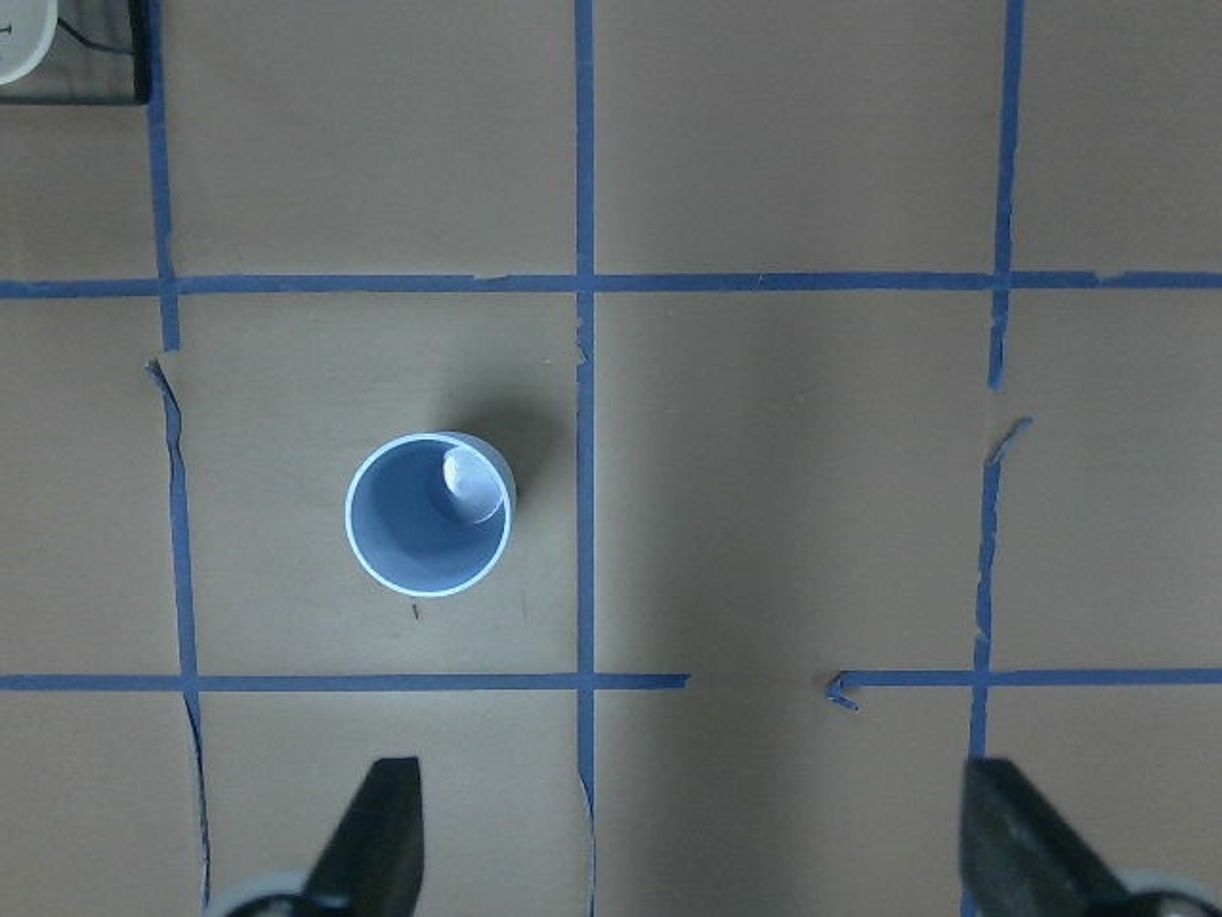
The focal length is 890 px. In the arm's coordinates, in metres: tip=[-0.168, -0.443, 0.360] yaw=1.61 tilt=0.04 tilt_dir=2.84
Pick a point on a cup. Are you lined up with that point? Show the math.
Cup: at (430, 505)
Going straight down, the gripper lands at: (634, 513)
Error right in the image ≈ -0.120 m
Error up in the image ≈ 0.007 m
Image right, in the arm's axes = (cos(yaw), sin(yaw)) = (cos(1.61), sin(1.61)) = (-0.039, 0.999)
Image up, in the arm's axes = (-sin(yaw), cos(yaw)) = (-0.999, -0.039)
Move = error right × image right + error up × image up = -0.120 × (-0.039, 0.999) + 0.007 × (-0.999, -0.039) = (-0.002, -0.120) m
Goal = tip + move = (-0.168, -0.443) + (-0.002, -0.120) = (-0.170, -0.563) m
Distance to move = √((-0.002)² + (-0.120)²) = 0.120 m
Lined up (within 0.02 m)? 0.120 ≥ 0.02, so no
